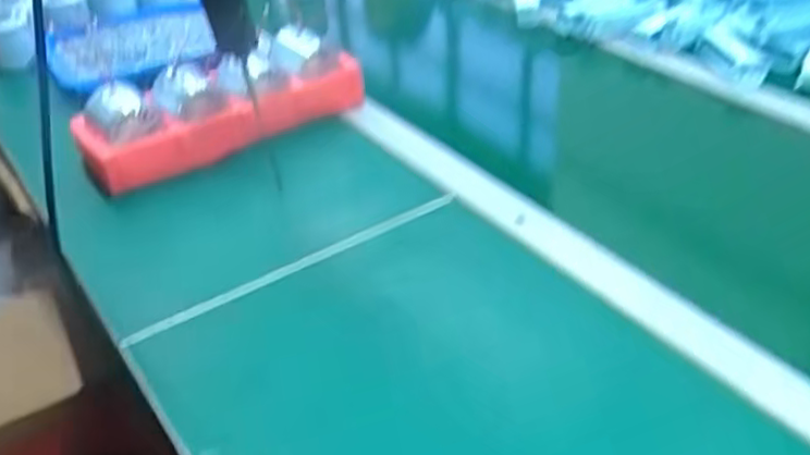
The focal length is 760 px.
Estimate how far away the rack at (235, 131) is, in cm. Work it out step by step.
Edge pixels: (81, 155), (363, 89)
True span ≈ 29.0 cm
Span in pixels = sqrt((363 - 81)^2 + (155 - 89)^2) = 290 px
Distance = focal length * true span / span in pixels = 760 * 29.0 / 290 = 76.0 cm
